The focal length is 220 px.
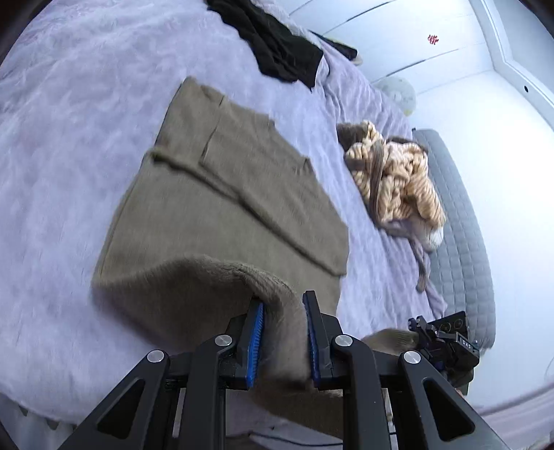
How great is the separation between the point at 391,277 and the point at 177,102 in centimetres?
83.3

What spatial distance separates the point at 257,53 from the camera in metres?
0.49

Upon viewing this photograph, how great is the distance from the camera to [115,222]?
18.1 centimetres

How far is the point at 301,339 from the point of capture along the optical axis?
8.2 centimetres

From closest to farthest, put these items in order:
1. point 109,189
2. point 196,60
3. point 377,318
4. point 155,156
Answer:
point 109,189 → point 155,156 → point 196,60 → point 377,318

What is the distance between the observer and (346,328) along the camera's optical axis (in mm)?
442

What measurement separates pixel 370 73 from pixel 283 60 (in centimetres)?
187.6

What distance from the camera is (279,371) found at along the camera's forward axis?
7.6 centimetres

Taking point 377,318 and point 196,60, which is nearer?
point 196,60

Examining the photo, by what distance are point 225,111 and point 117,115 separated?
7.34 inches

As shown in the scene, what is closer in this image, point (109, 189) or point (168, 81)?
point (109, 189)

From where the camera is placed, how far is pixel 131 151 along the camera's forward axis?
0.696 ft

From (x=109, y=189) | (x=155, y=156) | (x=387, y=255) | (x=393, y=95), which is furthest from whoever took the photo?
(x=393, y=95)

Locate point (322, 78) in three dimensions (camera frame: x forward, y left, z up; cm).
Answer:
(82.7, -19.2, 65.4)

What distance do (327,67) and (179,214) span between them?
1.00 m

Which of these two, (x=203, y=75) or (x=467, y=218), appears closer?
(x=203, y=75)

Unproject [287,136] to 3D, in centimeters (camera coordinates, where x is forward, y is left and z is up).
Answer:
(47.8, -2.2, 19.8)

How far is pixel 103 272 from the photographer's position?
0.506ft

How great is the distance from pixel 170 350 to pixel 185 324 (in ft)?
0.20

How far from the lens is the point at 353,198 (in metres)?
0.69

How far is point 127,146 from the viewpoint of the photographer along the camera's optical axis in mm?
209

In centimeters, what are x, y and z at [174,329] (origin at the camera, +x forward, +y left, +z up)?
(15.5, 8.4, -8.4)

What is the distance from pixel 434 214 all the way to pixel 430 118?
5.109 feet
